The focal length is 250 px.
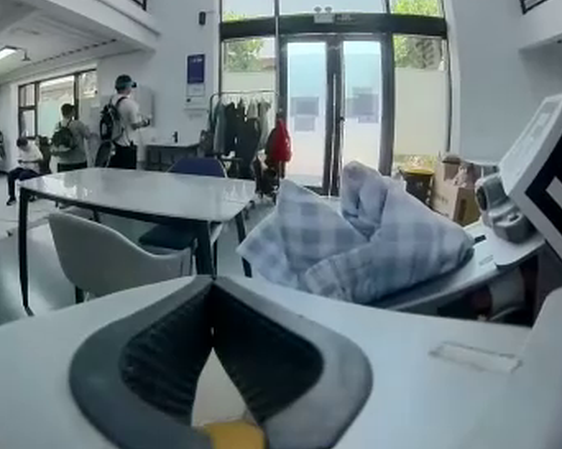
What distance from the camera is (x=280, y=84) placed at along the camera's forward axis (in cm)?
325.5

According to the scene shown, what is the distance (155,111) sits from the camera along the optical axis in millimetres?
3213

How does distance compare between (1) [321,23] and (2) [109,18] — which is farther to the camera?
(1) [321,23]

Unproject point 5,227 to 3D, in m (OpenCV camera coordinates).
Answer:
(-3.280, 0.293, 1.926)

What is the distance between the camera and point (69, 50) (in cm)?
273.5

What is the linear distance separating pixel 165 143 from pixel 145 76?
1.249 metres

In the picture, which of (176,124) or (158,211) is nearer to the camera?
(158,211)

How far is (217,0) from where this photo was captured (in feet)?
8.627

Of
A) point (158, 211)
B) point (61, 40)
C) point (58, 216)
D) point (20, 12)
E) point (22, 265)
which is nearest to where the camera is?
point (58, 216)

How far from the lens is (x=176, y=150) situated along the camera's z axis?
330.6 cm

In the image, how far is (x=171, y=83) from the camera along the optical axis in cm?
304.9

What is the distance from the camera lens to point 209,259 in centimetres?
80.8

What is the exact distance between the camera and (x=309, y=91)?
3.314 metres

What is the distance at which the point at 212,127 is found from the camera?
10.205ft

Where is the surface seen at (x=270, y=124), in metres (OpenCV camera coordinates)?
(-0.104, -1.358, 3.246)

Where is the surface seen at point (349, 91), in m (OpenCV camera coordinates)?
(1.064, -1.827, 3.299)

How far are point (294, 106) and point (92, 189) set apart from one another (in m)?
3.171

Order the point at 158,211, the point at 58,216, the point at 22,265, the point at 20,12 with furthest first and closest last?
1. the point at 20,12
2. the point at 22,265
3. the point at 158,211
4. the point at 58,216

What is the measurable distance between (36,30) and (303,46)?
4102mm

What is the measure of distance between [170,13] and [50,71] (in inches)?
129.93

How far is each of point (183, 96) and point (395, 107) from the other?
3138 mm

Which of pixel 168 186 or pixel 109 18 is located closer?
pixel 168 186

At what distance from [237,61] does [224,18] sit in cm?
76.2
